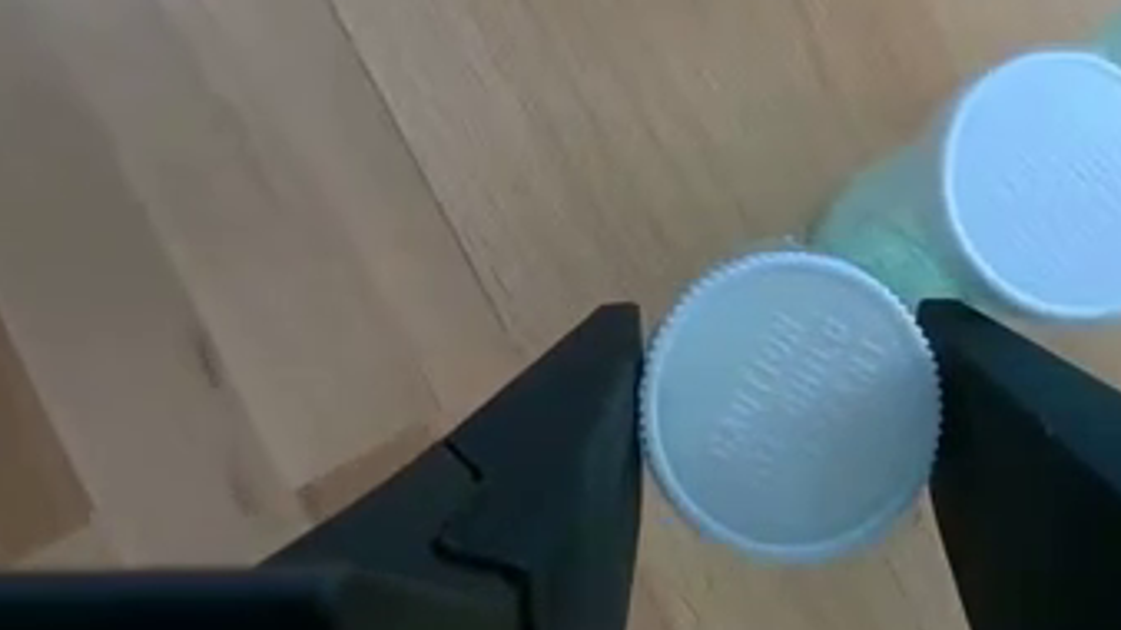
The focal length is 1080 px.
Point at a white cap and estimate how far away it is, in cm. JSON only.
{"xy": [787, 369], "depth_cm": 9.2}
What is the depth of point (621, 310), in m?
0.10
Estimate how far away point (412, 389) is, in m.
0.29
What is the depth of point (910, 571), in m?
0.15
